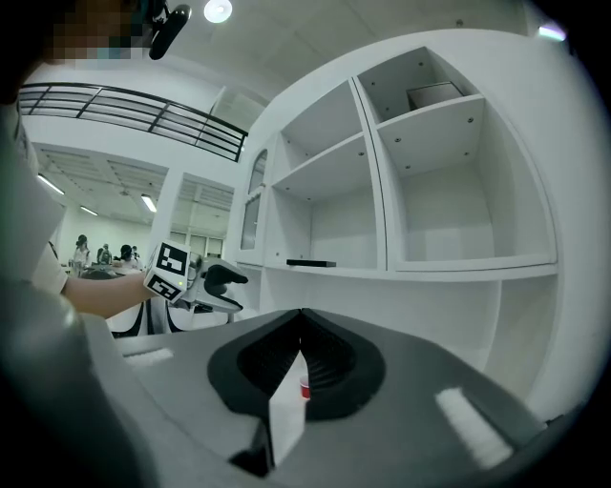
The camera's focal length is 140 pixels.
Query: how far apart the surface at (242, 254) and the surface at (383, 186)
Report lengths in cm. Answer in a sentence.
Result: In the real scene, the surface at (242, 254) and the surface at (383, 186) are separated by 64.5cm, point to point.
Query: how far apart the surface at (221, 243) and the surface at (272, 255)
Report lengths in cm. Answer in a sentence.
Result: In the real scene, the surface at (221, 243) and the surface at (272, 255) are separated by 618.7cm, point to point.
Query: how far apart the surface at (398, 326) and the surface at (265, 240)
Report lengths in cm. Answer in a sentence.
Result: In the real scene, the surface at (398, 326) and the surface at (265, 240) are separated by 56.4cm, point to point.
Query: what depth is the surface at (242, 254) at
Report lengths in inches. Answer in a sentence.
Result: The surface at (242, 254) sits 26.5in from the camera.
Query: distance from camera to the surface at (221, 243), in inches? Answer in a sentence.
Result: From the lens, the surface at (221, 243) is about 223.6in away.
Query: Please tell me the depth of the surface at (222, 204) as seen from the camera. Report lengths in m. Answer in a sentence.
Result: Measured from the camera, the surface at (222, 204) is 2.786m away.
